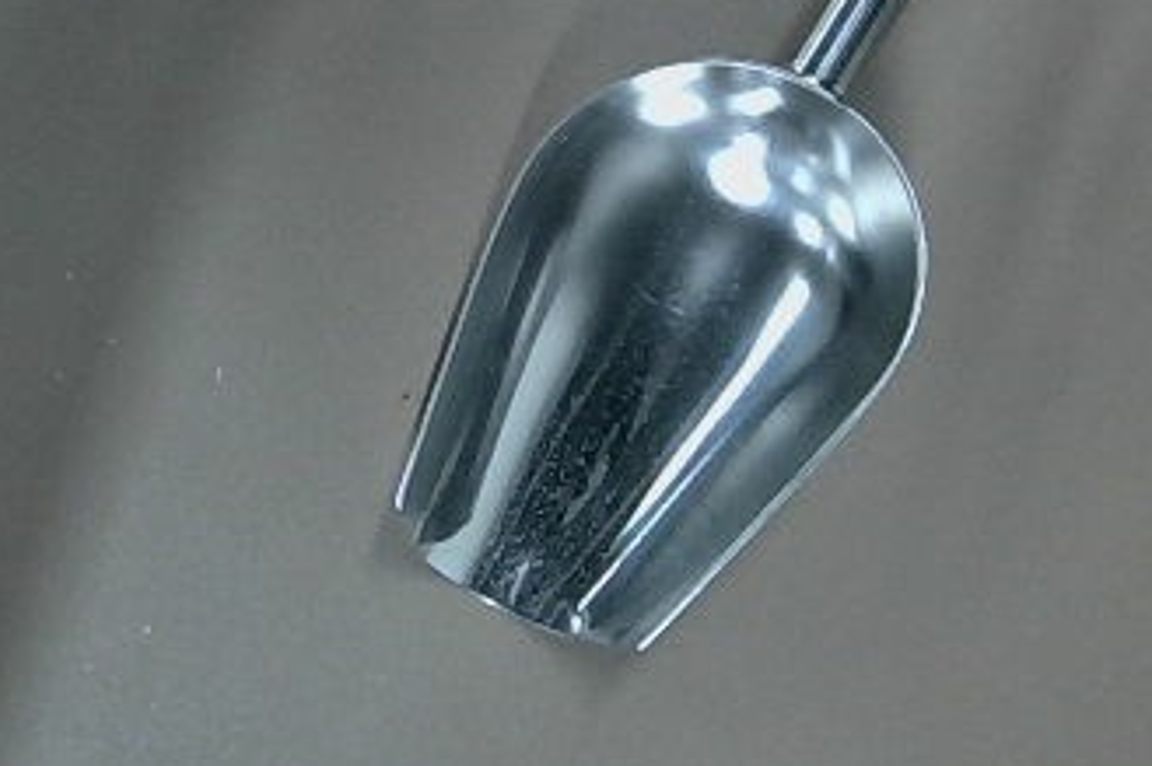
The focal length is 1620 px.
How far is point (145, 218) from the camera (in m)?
0.394
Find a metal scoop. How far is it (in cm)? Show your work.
Pixel: (691, 295)
Opposite edges: (650, 70), (918, 311)
Size in the image = √((918 - 650)² + (311 - 70)²) = 360 px
Actual size ≈ 8.3 cm
Distance = focal length · actual size / size in the image = 1620 · 8.3 / 360 = 37.4 cm
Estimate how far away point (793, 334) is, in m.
0.379
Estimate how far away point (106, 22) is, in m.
0.394
